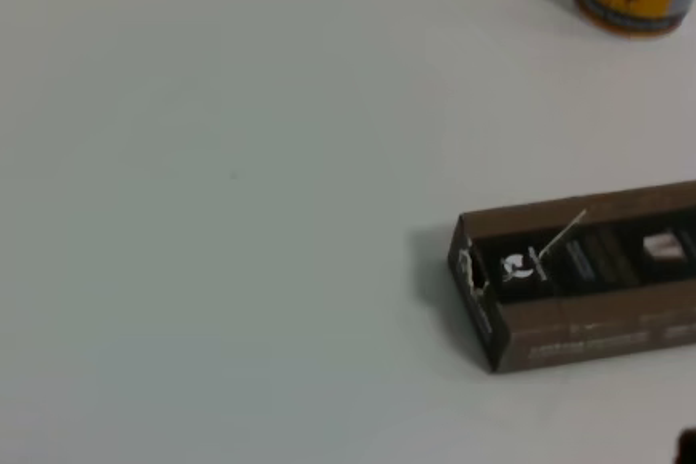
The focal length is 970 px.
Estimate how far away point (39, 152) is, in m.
0.495
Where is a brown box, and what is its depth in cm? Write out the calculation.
Pixel: (634, 279)
Edges: (587, 197), (610, 355)
Size in the image = √((610 − 587)² + (355 − 197)²) = 160 px
Physical size ≈ 7.0 cm
Distance = focal length × physical size ÷ size in the image = 970 × 7.0 ÷ 160 = 42.4 cm
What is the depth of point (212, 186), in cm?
48.4
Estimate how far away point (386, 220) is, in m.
0.475
